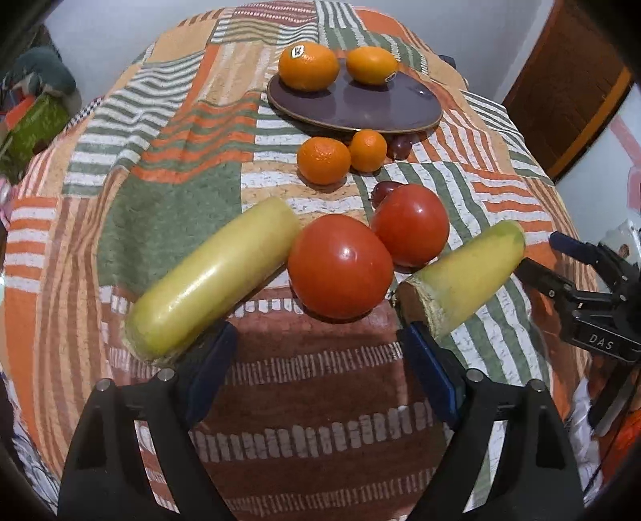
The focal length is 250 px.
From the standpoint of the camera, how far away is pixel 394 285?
137 mm

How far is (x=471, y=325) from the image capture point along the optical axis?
124 millimetres

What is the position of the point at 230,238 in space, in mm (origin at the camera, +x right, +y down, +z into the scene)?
(-45, -10, 116)

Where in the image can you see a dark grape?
[382,190]

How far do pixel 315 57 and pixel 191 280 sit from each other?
0.785 feet

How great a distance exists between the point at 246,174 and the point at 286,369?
130 mm

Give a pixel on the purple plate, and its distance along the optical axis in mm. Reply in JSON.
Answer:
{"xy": [360, 108], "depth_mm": 223}

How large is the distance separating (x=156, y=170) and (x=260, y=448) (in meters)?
0.214

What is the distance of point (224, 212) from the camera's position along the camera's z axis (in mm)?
153

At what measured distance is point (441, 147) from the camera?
0.202 m

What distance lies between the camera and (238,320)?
120 millimetres

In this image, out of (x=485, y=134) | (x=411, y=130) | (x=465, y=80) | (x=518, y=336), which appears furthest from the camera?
(x=465, y=80)

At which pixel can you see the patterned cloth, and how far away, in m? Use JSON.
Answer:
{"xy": [168, 209], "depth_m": 0.153}

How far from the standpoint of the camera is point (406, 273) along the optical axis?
142mm

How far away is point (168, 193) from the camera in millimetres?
160

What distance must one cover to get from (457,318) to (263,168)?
6.17 inches

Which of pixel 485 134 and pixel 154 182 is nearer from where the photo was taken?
pixel 154 182

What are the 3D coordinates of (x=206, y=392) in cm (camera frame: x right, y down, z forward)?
(-4.1, 4.8, 7.1)

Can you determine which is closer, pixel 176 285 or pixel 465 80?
pixel 176 285

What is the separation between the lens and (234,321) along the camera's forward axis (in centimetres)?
12.0
